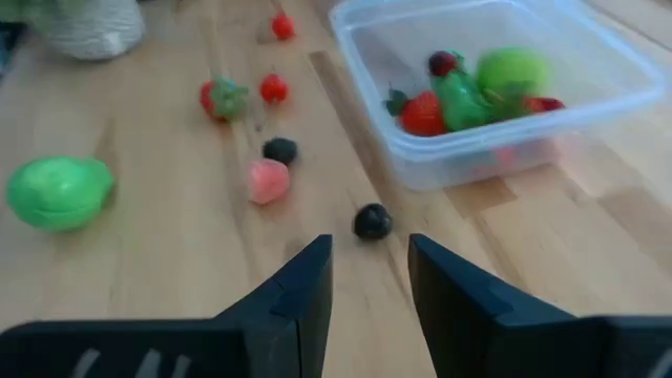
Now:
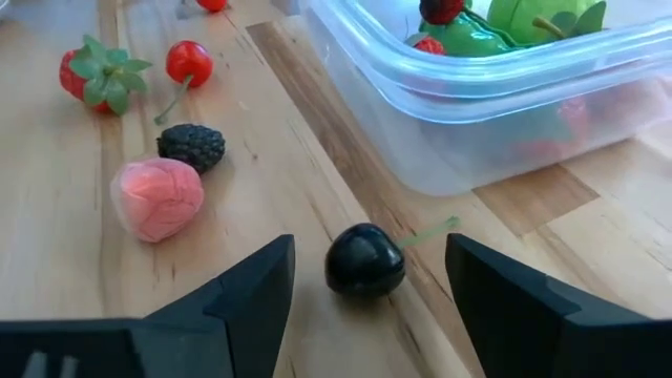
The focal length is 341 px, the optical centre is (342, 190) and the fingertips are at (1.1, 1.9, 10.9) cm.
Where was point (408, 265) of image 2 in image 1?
[395, 226]
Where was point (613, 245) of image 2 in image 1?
[515, 226]
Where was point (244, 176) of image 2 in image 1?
[308, 168]
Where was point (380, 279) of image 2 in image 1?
[379, 231]
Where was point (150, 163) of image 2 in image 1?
[263, 162]
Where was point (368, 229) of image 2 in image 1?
[376, 206]
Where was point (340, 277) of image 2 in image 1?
[359, 228]
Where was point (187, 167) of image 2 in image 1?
[282, 165]
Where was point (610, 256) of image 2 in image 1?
[510, 232]
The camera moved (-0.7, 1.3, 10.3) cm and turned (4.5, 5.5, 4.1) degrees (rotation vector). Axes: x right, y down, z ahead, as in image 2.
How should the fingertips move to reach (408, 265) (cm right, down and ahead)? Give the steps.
Match in image 1: (395, 226)
Lens distortion: small
Without the rotation = (395, 226) rotated by (-4.5, -5.5, -4.1) degrees = (366, 250)
Disparity in x = 366 - 408 = -42 px
Pixels from centre = 366 - 342 = 24 px
Depth = (focal length * move right - pixels from centre * move ahead) / disparity = (341 * (-0.7) - 24 * 10.3) / (-42) = (-238.7 - 247.2) / (-42) = -485.9 / (-42) = 11.6 cm
Right of the camera = (x - centre x) * depth / focal length = (408 - 342) * 11.6 / 341 = 2.2 cm
Down from the camera = (y - centre y) * depth / focal length = (265 - 190) * 11.6 / 341 = 2.6 cm
Offset = (right, down, depth) - fingertips = (2.2, 2.6, 11.6) - (1.1, 1.9, 10.9) = (1.1, 0.7, 0.7) cm
If I closed now, would that point be between the fingertips? yes
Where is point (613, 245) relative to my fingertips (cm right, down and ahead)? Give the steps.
Match in image 1: (515, 226)
Lens distortion: small
Without the rotation = (515, 226) rotated by (-4.5, -5.5, -4.1) degrees = (480, 240)
Disparity in x = 480 - 613 = -133 px
Pixels from centre = 480 - 342 = 138 px
Depth = (focal length * move right - pixels from centre * move ahead) / disparity = (341 * (-0.7) - 138 * 10.3) / (-133) = (-238.7 - 1421.4) / (-133) = -1660.1 / (-133) = 12.5 cm
Right of the camera: about 10.1 cm
Down from the camera: about 2.0 cm
Offset = (right, down, depth) - fingertips = (10.1, 2.0, 12.5) - (1.1, 1.9, 10.9) = (9.0, 0.1, 1.6) cm
If I closed now, would that point be between the fingertips? no
